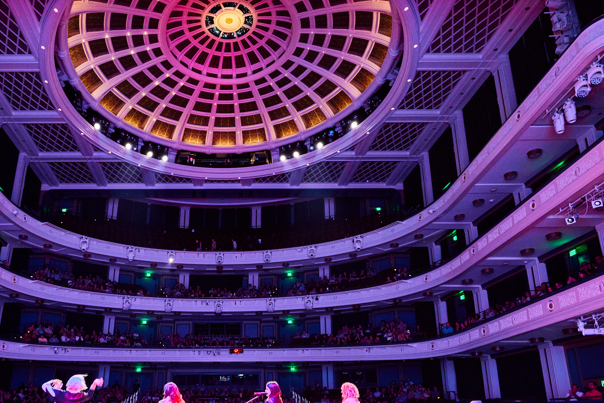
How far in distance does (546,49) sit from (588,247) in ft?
24.1

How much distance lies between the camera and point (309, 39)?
26.1 metres

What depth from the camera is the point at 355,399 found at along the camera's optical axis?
31.0 ft

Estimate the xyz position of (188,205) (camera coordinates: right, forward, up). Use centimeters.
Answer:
(-860, 3606, -29)

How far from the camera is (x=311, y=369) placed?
1241 inches

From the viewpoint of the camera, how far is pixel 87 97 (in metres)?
24.0

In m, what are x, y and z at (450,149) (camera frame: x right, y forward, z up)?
(7.56, 27.44, 2.68)

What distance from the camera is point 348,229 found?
32505 mm

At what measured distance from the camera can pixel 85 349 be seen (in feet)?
85.0

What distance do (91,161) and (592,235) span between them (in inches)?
977

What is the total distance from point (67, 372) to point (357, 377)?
17735 millimetres

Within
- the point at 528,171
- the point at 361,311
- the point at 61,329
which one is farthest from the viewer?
the point at 361,311

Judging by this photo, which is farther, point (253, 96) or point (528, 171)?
point (253, 96)

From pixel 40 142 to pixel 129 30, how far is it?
842 cm

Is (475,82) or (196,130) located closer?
(475,82)

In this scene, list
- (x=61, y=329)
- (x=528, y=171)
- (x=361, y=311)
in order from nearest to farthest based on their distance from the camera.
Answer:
(x=528, y=171), (x=61, y=329), (x=361, y=311)

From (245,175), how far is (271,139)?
282cm

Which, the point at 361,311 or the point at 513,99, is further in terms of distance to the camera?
the point at 361,311

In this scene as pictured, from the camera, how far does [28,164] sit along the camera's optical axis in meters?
27.9

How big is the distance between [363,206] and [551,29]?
16.9m

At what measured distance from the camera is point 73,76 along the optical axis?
22.1m

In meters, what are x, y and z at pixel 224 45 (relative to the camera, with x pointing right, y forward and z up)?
(-4.31, 27.00, 8.46)

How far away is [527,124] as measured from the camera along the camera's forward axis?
17.8 metres
